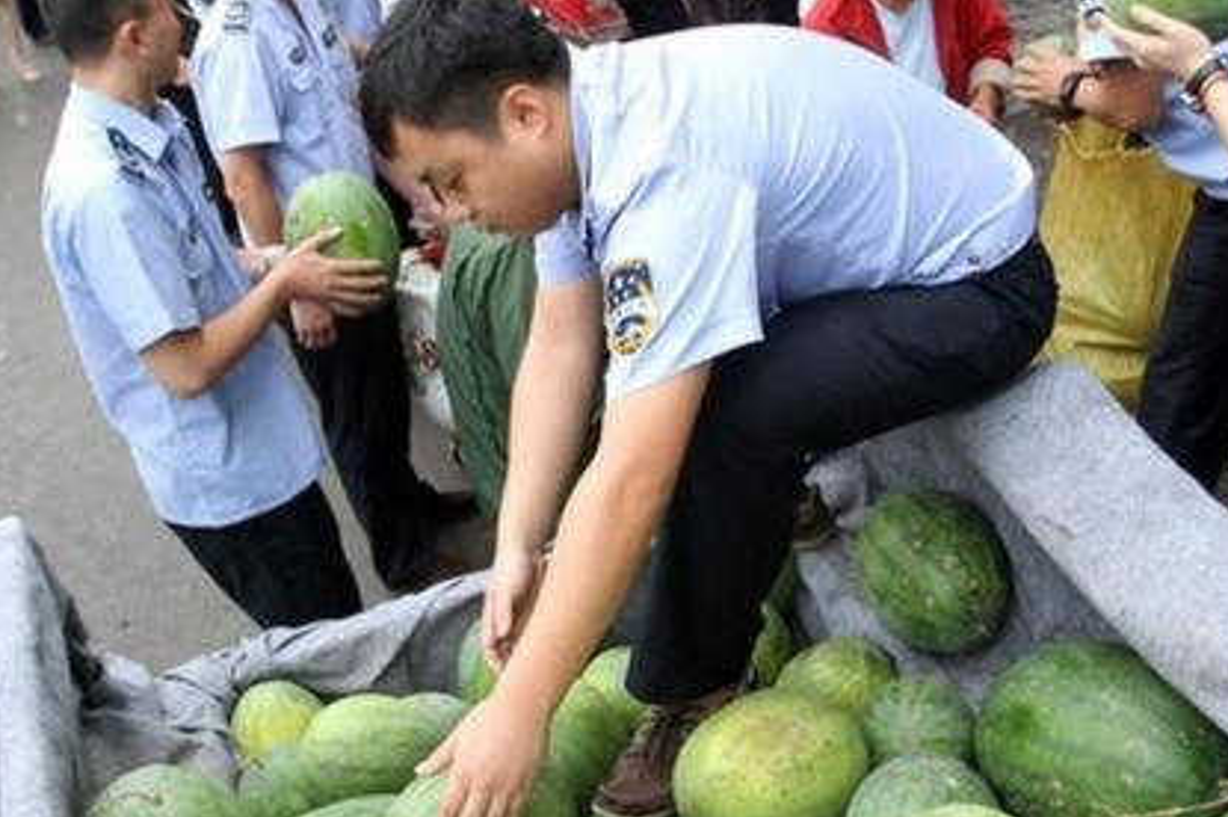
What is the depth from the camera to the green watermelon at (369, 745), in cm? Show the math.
Edge pixels: (296, 745), (453, 727)
Real span parallel to the image plane: about 24.5 cm
Span in pixels = sqrt((453 - 296)^2 + (745 - 727)^2) = 158 px
Focal length: about 1650 px
Depth = focal length * real span / span in pixels = 1650 * 24.5 / 158 = 255.9 cm
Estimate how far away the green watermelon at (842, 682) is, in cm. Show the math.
Edge pixels: (795, 655), (885, 687)
Real span parallel to the image plane: about 14.9 cm
Span in pixels = sqrt((885 - 795)^2 + (687 - 655)^2) = 96 px
Depth = focal length * real span / span in pixels = 1650 * 14.9 / 96 = 256.1 cm
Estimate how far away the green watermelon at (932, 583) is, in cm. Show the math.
Edge pixels: (932, 489), (932, 656)
Real span parallel to the image plane: about 25.6 cm
Span in pixels = 656 - 489 = 167 px
Depth = focal length * real span / span in pixels = 1650 * 25.6 / 167 = 252.9 cm
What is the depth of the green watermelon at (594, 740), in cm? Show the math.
Edge pixels: (628, 723), (577, 813)
Real span parallel to the image plane: about 16.6 cm
Span in pixels = sqrt((628 - 577)^2 + (813 - 723)^2) = 103 px
Depth = focal length * real span / span in pixels = 1650 * 16.6 / 103 = 265.9 cm
